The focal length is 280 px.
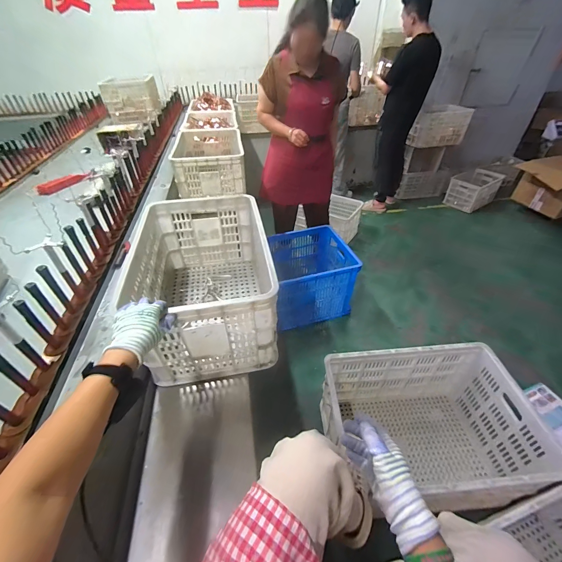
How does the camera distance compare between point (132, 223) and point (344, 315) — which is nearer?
point (132, 223)

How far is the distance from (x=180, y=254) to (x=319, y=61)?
1260mm

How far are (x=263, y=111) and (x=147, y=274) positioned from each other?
129.3 centimetres

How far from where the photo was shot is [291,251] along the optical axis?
6.739 ft

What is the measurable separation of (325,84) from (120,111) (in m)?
1.741

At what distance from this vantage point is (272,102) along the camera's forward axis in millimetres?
1590

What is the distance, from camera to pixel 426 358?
123.5 centimetres

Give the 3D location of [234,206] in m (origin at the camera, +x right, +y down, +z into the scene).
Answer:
(-0.171, -0.271, 1.012)

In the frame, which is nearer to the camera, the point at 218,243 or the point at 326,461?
the point at 326,461

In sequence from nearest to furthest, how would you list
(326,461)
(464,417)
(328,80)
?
(326,461), (464,417), (328,80)

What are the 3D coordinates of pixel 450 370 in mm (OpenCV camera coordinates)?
(813, 428, 1328)

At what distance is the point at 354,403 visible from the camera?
4.620ft

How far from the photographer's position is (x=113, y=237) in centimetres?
98.4

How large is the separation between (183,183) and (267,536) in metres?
1.393

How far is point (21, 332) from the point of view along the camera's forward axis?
0.555 m

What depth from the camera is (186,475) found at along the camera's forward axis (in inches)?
24.26

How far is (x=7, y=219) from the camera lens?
3.966ft

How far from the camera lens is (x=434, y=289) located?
2.266m

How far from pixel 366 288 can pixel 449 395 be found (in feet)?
4.166

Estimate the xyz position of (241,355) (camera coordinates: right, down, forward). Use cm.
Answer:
(-10.8, 20.3, 76.0)

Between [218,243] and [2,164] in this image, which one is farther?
[2,164]

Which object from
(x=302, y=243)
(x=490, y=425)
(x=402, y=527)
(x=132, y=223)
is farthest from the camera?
(x=302, y=243)

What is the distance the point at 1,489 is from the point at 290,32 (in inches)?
70.32
